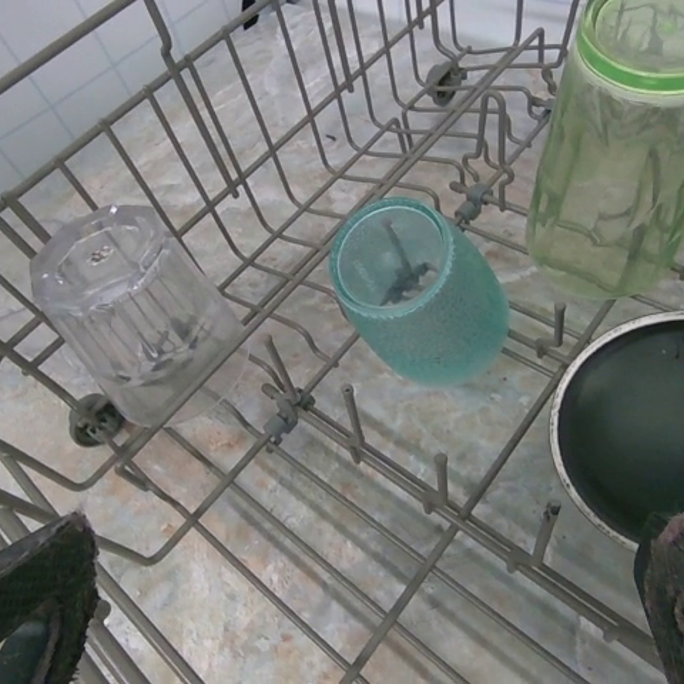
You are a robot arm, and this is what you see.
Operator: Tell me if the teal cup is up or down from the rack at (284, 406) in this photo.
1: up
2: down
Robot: 1
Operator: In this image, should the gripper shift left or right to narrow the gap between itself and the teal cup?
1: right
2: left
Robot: 1
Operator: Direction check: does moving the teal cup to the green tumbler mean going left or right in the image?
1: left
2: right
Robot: 2
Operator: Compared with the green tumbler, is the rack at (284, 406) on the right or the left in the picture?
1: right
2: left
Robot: 2
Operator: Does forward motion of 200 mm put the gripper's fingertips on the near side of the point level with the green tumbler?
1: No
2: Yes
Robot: 1
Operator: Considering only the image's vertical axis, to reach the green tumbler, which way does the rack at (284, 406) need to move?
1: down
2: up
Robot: 2
